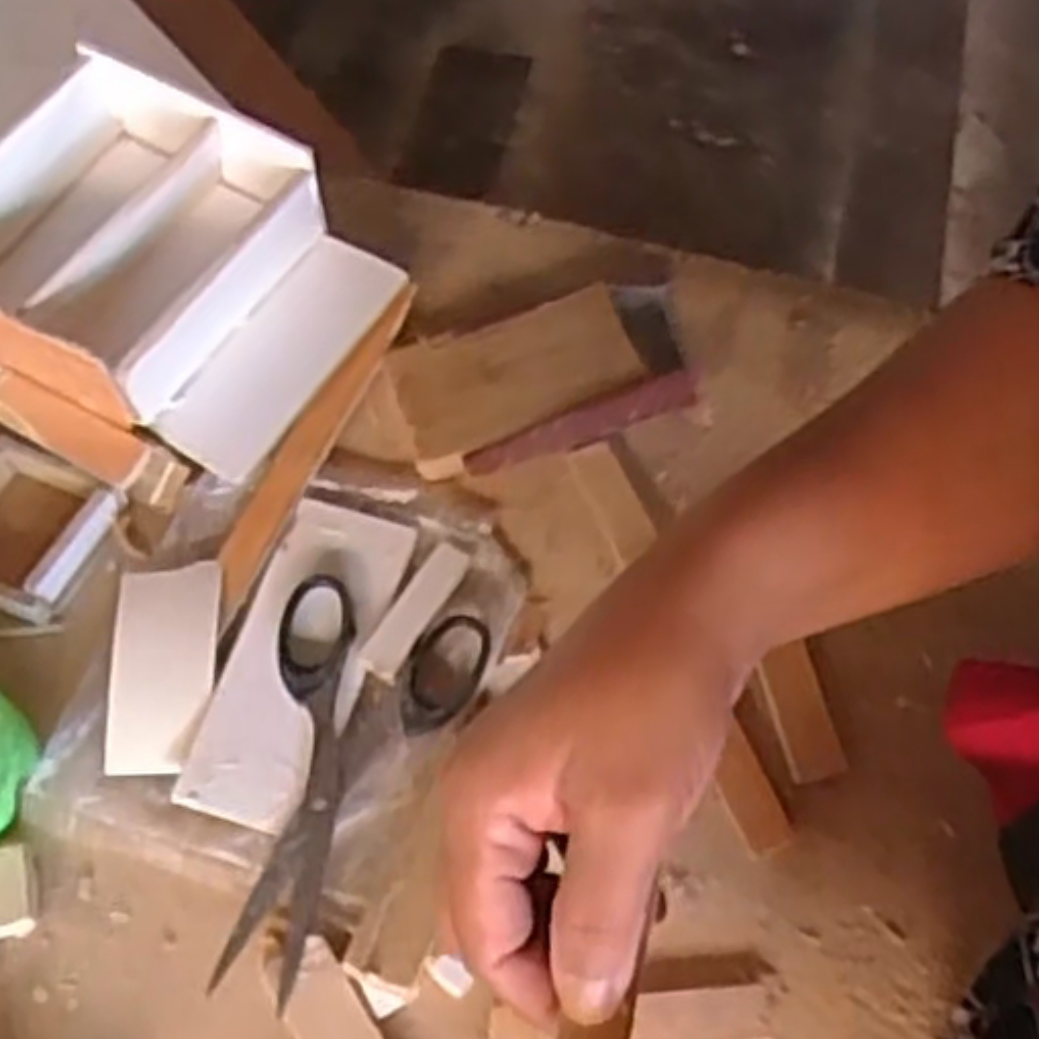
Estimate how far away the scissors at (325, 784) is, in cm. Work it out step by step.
Edges: (331, 575), (211, 992)
Physical size across the line of sight ≈ 15.9 cm
Size in the image = √((331 − 211)² + (992 − 575)²) = 434 px
Focal length ≈ 1320 px
Distance = focal length × physical size / size in the image = 1320 × 15.9 / 434 = 48.4 cm
